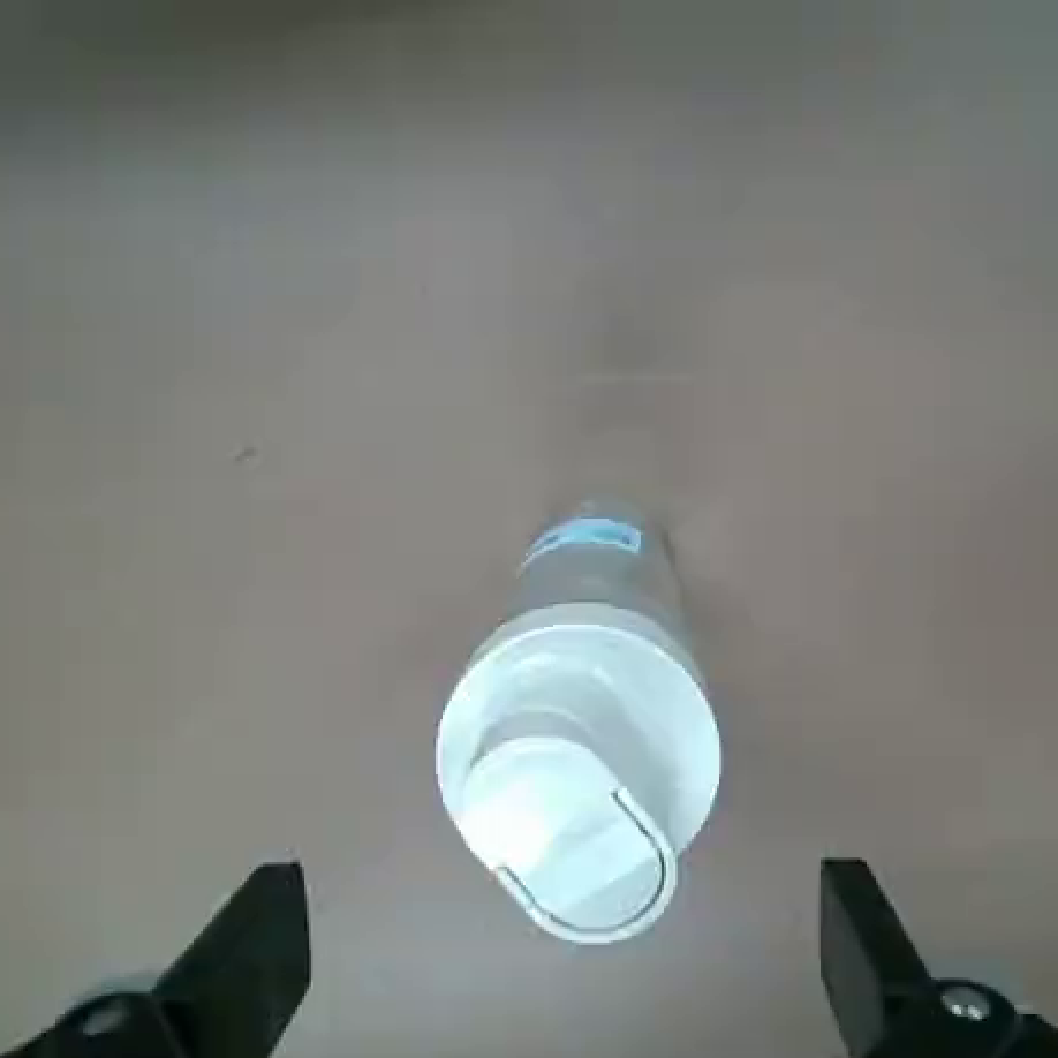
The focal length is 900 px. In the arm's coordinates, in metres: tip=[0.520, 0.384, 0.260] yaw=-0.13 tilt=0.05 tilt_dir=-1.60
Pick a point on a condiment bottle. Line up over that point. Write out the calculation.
Condiment bottle: at (579, 761)
Where the gripper would land: (571, 869)
Offset right in the image ≈ 0.002 m
Offset up in the image ≈ 0.020 m
Image right, in the arm's axes = (cos(yaw), sin(yaw)) = (cos(-0.13), sin(-0.13)) = (0.992, -0.130)
Image up, in the arm's axes = (-sin(yaw), cos(yaw)) = (0.130, 0.992)
Move = offset right × image right + offset up × image up = 0.002 × (0.992, -0.130) + 0.020 × (0.130, 0.992) = (0.005, 0.020) m
Target = tip + move = (0.520, 0.384) + (0.005, 0.020) = (0.525, 0.404) m
Distance to move = √(0.005² + 0.020²) = 0.021 m
Lined up before the move (within 0.02 m)? 0.021 ≥ 0.02, so no
